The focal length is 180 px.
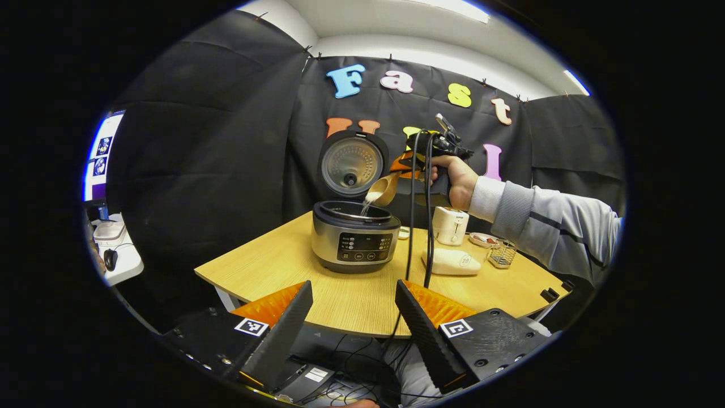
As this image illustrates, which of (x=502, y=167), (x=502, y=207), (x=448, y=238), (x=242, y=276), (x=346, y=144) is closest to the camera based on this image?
(x=502, y=207)

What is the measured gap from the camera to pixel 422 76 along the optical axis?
36.66 inches

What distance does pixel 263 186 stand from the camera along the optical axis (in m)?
0.899

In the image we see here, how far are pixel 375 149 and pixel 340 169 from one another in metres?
0.129

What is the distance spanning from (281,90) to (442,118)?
1.016 meters

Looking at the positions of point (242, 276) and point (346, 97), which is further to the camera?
point (346, 97)

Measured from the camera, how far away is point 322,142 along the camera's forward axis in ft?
3.262

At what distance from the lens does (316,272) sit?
391mm

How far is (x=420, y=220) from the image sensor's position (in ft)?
3.370

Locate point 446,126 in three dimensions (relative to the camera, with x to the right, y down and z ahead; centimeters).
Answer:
(17.2, -18.1, 30.3)

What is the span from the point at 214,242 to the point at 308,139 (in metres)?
0.839

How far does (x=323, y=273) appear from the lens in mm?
390

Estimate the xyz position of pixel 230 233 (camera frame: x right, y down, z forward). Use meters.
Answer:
(-0.677, 0.169, 0.744)

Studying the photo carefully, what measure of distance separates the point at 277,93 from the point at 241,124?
1.099 ft

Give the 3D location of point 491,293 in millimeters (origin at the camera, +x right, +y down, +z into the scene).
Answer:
(342, 262, 324)

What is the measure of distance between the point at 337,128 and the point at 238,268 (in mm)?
960

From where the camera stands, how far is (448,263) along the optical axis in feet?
1.431

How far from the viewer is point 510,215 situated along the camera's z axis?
7.88 inches

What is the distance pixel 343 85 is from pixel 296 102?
13.33 inches

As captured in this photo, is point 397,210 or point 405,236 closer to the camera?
point 405,236

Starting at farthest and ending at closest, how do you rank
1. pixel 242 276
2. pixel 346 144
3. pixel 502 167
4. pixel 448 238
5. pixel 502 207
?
1. pixel 502 167
2. pixel 448 238
3. pixel 346 144
4. pixel 242 276
5. pixel 502 207

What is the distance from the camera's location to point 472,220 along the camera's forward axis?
3.100 ft

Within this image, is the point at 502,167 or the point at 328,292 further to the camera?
the point at 502,167
